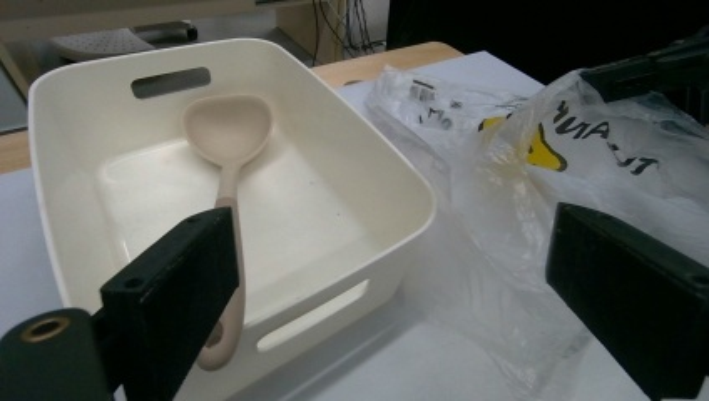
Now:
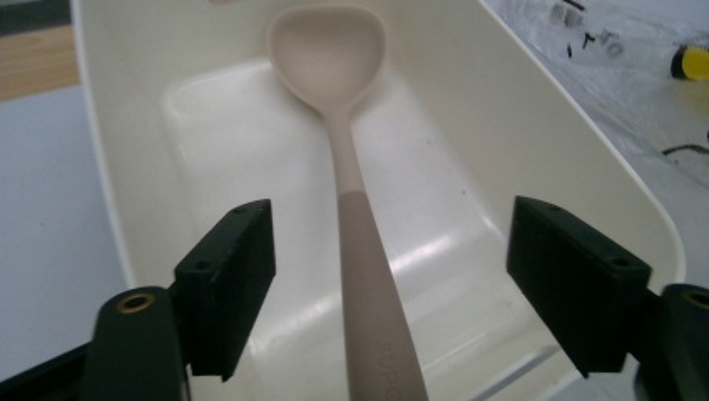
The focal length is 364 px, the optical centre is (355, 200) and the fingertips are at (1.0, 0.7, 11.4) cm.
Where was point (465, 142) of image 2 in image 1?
[335, 179]
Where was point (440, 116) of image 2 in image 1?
[318, 163]
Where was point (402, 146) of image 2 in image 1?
[290, 187]
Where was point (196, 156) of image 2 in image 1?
[123, 208]
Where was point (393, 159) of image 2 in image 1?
[283, 196]
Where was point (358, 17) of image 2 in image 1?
[250, 101]
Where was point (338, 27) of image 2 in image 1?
[235, 109]
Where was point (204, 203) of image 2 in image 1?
[127, 240]
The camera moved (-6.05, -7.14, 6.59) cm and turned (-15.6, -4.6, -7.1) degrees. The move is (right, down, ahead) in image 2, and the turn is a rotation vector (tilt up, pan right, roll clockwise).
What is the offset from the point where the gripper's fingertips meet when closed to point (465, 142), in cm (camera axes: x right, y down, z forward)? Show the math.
Same point in image 1: (335, 179)
Lens distortion: small
With the camera's turn undone = (335, 179) rotated by (15.6, 4.6, 7.1) degrees = (373, 75)
Shift in x = 373 - 465 = -92 px
Pixels from centre = 373 - 355 = 18 px
Depth = (focal length × move right - pixels from centre × move ahead) / shift = (364 × (-6.05) - 18 × 6.59) / (-92) = (-2202.2 - 118.62) / (-92) = -2320.82 / (-92) = 25.2 cm
Right of the camera = (x - centre x) × depth / focal length = (465 - 355) × 25.2 / 364 = 7.6 cm
Down from the camera = (y - centre y) × depth / focal length = (142 - 200) × 25.2 / 364 = -4.0 cm
From the fingertips = (right, down, depth) - fingertips = (7.6, -4.0, 25.2) - (1.0, 0.7, 11.4) = (6.6, -4.7, 13.8) cm
Is that point where the fingertips would close? no
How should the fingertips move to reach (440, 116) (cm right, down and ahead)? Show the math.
Same point in image 1: (318, 163)
Lens distortion: small
With the camera's turn undone = (318, 163) rotated by (15.6, 4.6, 7.1) degrees = (358, 55)
Shift in x = 358 - 440 = -82 px
Pixels from centre = 358 - 355 = 3 px
Depth = (focal length × move right - pixels from centre × move ahead) / shift = (364 × (-6.05) - 3 × 6.59) / (-82) = (-2202.2 - 19.77) / (-82) = -2221.97 / (-82) = 27.1 cm
Right of the camera = (x - centre x) × depth / focal length = (440 - 355) × 27.1 / 364 = 6.3 cm
Down from the camera = (y - centre y) × depth / focal length = (116 - 200) × 27.1 / 364 = -6.3 cm
From the fingertips = (right, down, depth) - fingertips = (6.3, -6.3, 27.1) - (1.0, 0.7, 11.4) = (5.3, -7.0, 15.7) cm
Is that point where the fingertips would close? no
